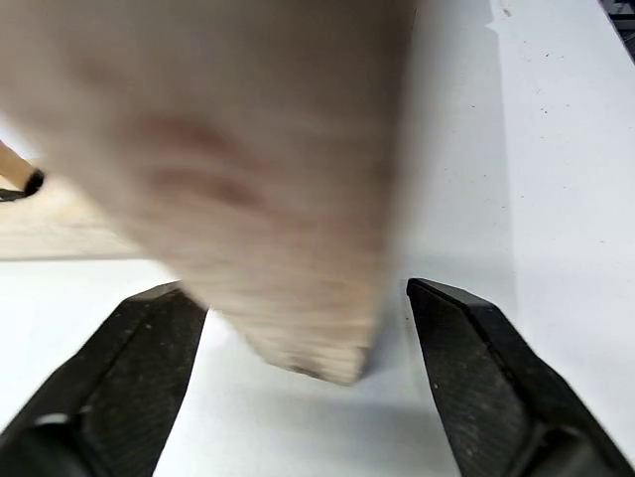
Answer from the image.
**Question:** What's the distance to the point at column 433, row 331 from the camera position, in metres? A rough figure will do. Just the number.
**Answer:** 0.08

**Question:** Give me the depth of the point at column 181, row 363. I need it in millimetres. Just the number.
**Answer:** 78

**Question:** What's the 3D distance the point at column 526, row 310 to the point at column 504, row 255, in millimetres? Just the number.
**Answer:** 21

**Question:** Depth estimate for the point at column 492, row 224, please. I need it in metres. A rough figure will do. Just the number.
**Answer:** 0.12

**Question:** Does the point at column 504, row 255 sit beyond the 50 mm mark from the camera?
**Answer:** Yep

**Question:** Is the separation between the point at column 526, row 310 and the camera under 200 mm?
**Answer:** Yep

